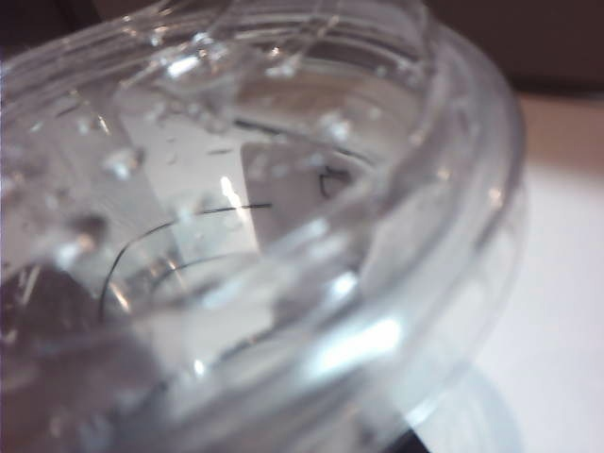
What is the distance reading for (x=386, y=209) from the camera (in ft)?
1.071

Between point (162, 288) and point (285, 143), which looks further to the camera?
point (285, 143)

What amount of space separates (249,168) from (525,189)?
23.1cm

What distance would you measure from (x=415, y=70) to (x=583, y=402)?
382mm

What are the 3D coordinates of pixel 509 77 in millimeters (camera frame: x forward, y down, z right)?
(385, -131, 180)

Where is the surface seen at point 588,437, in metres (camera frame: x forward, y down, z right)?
(0.172, 0.086, 0.113)

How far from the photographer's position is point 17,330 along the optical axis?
28.3cm

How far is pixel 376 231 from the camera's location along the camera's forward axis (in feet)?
1.021

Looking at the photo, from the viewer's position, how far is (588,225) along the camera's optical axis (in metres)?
0.256

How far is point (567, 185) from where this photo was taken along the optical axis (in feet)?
0.938

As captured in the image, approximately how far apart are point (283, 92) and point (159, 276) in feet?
0.850

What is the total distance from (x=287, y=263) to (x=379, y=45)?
33.7cm

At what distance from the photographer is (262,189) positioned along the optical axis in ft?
1.252

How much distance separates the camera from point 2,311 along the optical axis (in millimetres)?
292

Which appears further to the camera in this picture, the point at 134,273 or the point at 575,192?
the point at 134,273

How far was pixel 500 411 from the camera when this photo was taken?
7.40 inches

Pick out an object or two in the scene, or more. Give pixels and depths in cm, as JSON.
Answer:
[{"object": "cup", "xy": [256, 227], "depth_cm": 35.2}]

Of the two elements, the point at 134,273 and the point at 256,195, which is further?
the point at 256,195
